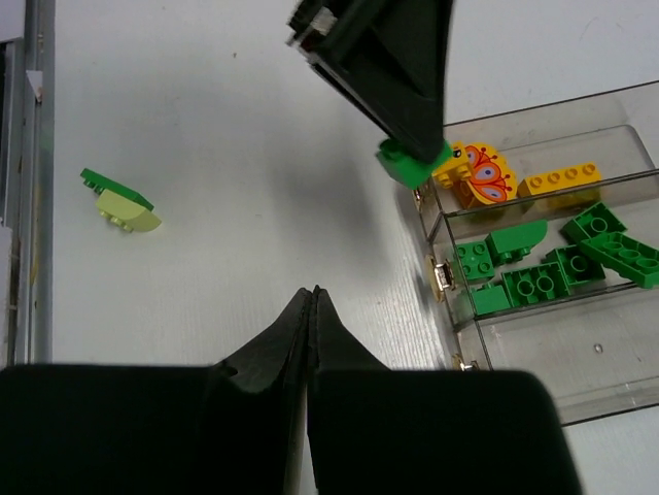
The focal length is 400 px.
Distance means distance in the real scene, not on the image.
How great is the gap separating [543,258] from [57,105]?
20.77 inches

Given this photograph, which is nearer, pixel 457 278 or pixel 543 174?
pixel 457 278

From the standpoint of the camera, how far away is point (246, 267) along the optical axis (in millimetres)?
369

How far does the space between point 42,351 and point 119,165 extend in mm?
192

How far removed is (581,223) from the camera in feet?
1.127

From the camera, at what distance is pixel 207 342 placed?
1.147ft

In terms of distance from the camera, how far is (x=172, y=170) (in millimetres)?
406

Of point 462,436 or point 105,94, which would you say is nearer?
point 462,436

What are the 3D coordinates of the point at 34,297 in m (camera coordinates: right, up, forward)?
(-0.283, -0.042, 0.382)

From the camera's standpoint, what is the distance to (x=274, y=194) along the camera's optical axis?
390mm

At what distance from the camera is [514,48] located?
425 mm

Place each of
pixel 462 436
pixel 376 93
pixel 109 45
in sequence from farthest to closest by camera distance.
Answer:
pixel 109 45
pixel 376 93
pixel 462 436

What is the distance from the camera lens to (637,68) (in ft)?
1.333

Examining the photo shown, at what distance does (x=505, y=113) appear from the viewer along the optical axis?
0.332 m

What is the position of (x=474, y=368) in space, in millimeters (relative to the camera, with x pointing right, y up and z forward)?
(104, -83, 291)

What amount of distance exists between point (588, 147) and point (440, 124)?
26.2 cm

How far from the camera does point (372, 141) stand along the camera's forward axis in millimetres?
401

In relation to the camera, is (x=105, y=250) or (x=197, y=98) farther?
(x=197, y=98)

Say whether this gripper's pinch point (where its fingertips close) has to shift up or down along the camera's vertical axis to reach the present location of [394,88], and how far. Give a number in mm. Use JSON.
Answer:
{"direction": "up", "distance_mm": 96}

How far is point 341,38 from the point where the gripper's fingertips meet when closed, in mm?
109

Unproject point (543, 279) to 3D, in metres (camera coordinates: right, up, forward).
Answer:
(0.175, -0.022, 0.328)

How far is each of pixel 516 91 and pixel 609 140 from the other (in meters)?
0.100

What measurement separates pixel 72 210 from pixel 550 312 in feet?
1.502

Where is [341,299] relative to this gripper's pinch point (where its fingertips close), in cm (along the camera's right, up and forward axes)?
(1.6, -2.4, 20.4)

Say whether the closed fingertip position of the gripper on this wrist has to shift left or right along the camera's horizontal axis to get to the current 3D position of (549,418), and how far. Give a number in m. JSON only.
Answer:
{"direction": "right", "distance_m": 0.024}

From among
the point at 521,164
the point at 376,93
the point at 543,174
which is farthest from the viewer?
the point at 521,164

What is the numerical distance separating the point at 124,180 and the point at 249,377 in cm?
40.0
